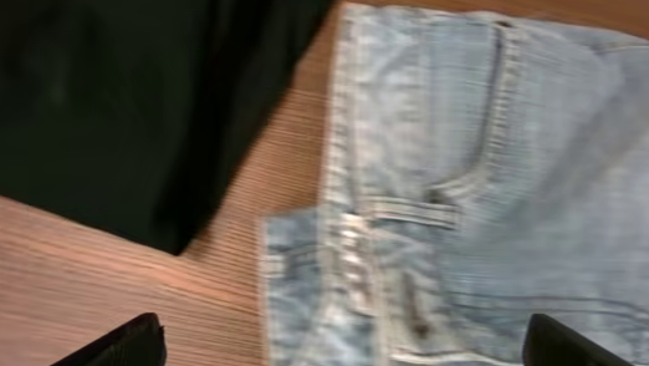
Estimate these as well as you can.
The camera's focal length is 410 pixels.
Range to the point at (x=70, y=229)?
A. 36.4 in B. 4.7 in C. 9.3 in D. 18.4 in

C

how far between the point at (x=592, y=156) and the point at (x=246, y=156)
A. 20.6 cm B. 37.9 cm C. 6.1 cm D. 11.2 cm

A

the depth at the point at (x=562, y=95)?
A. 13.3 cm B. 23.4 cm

B

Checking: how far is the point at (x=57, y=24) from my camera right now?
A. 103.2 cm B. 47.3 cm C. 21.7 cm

C

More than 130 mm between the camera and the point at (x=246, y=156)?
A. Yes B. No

A

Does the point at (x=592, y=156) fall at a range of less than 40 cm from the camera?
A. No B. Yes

B

